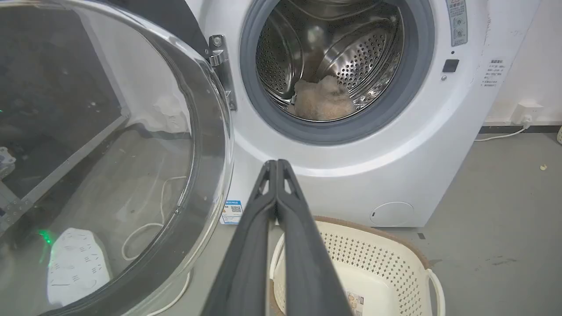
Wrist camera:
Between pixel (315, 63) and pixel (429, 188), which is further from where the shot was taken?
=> pixel (315, 63)
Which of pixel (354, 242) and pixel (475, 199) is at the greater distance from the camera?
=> pixel (475, 199)
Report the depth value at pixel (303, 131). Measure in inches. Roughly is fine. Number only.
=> 19
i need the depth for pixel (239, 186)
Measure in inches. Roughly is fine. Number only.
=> 22
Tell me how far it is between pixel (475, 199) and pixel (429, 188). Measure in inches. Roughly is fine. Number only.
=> 15
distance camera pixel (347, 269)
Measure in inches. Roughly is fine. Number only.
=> 22
